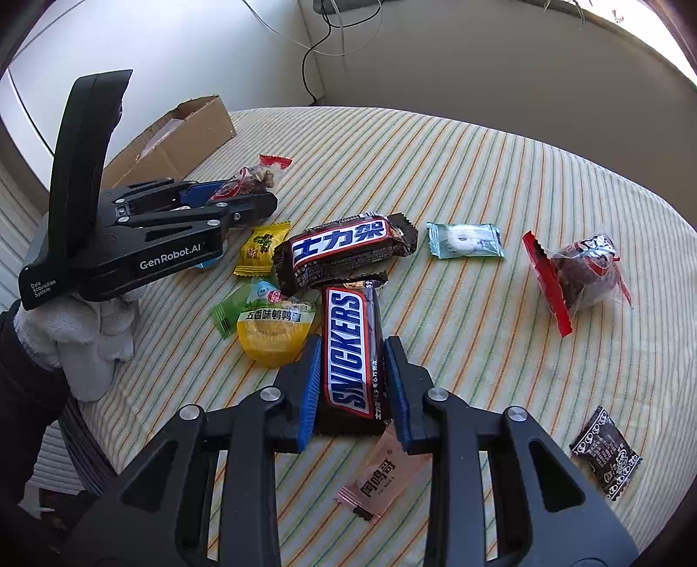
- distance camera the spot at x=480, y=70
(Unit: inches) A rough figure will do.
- 14 in.
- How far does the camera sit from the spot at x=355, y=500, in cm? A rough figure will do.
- Around 9 cm.
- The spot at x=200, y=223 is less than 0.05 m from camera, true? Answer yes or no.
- no
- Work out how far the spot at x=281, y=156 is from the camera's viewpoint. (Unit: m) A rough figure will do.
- 0.24 m from the camera.
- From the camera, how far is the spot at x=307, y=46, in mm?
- That's 486 mm.
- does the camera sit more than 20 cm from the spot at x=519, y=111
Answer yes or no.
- yes
